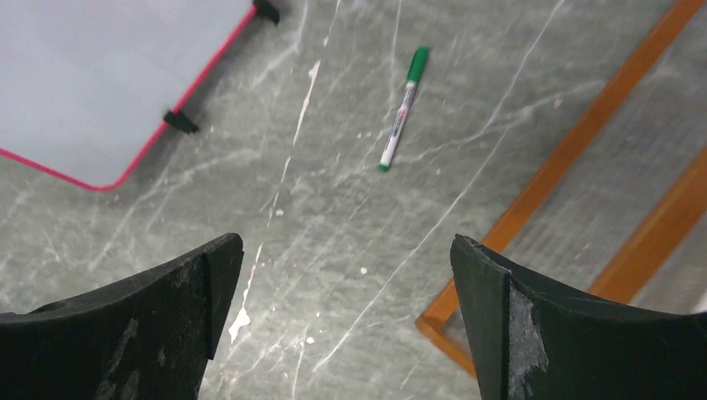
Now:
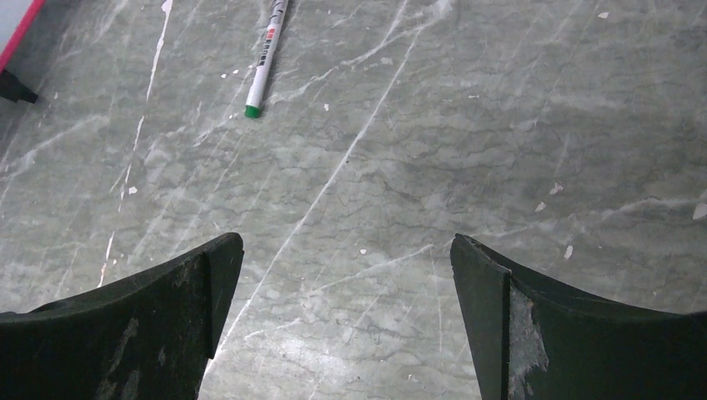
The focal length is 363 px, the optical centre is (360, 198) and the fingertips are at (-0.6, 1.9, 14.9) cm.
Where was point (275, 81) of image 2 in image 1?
[400, 147]
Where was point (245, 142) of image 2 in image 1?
[374, 188]
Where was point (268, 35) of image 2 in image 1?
[400, 115]
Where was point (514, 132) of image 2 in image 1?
[565, 206]
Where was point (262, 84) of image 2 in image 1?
[393, 149]
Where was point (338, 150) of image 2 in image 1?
[444, 203]
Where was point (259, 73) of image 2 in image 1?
[392, 142]
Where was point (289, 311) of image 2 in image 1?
[402, 310]
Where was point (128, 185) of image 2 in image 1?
[276, 208]
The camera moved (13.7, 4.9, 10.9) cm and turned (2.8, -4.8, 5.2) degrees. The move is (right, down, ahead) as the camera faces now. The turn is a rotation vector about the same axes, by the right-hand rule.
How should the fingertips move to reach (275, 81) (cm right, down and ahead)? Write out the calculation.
In image 1: (400, 147)
Lens distortion: small
With the camera's turn undone = (400, 147) rotated by (-2.8, 4.8, -5.2) degrees = (427, 160)
Parallax in x = 427 - 275 = 152 px
Pixels from centre = 427 - 360 = 67 px
Depth = (focal length · move right - pixels from centre · move ahead) / parallax = (363 · 13.7 - 67 · 10.9) / 152 = (4973.1 - 730.3) / 152 = 4242.8 / 152 = 27.9 cm
Right of the camera = (x - centre x) · depth / focal length = (275 - 360) · 27.9 / 363 = -6.5 cm
Down from the camera = (y - centre y) · depth / focal length = (81 - 198) · 27.9 / 363 = -9.0 cm
From the fingertips = (right, down, depth) - fingertips = (-6.5, -9.0, 27.9) - (-0.6, 1.9, 14.9) = (-5.9, -10.9, 13.0) cm
Would closing now pinch that exact spot? no
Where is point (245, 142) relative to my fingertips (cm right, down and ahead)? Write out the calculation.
In image 1: (374, 188)
Lens distortion: small
With the camera's turn undone = (374, 188) rotated by (-2.8, 4.8, -5.2) degrees = (404, 203)
Parallax in x = 404 - 245 = 159 px
Pixels from centre = 404 - 360 = 44 px
Depth = (focal length · move right - pixels from centre · move ahead) / parallax = (363 · 13.7 - 44 · 10.9) / 159 = (4973.1 - 479.6) / 159 = 4493.5 / 159 = 28.3 cm
Right of the camera = (x - centre x) · depth / focal length = (245 - 360) · 28.3 / 363 = -9.0 cm
Down from the camera = (y - centre y) · depth / focal length = (142 - 198) · 28.3 / 363 = -4.4 cm
From the fingertips = (right, down, depth) - fingertips = (-9.0, -4.4, 28.3) - (-0.6, 1.9, 14.9) = (-8.4, -6.3, 13.4) cm
Would closing now pinch that exact spot? no
